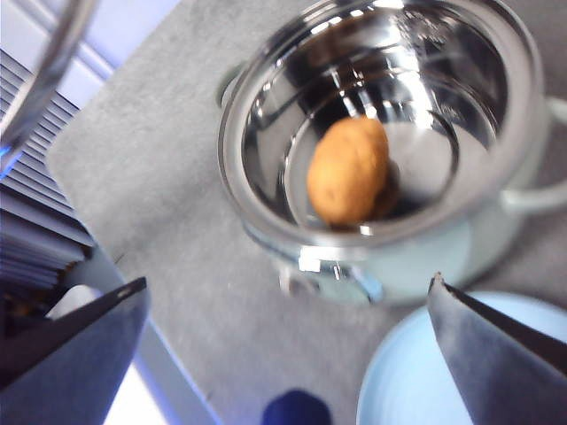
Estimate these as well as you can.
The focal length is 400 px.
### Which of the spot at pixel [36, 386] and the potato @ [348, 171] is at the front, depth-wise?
Comparing the spot at pixel [36, 386] with the potato @ [348, 171], the nearer to the camera is the spot at pixel [36, 386].

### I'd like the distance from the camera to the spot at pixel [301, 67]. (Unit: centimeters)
The spot at pixel [301, 67] is at a depth of 37.6cm.

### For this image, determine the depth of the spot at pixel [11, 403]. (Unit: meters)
The spot at pixel [11, 403] appears at a camera distance of 0.070m.

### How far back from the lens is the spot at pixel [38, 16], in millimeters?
The z-distance from the camera to the spot at pixel [38, 16] is 1105mm.

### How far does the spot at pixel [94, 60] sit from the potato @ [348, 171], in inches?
The estimated distance from the spot at pixel [94, 60] to the potato @ [348, 171] is 48.8in.

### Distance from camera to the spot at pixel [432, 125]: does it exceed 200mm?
yes

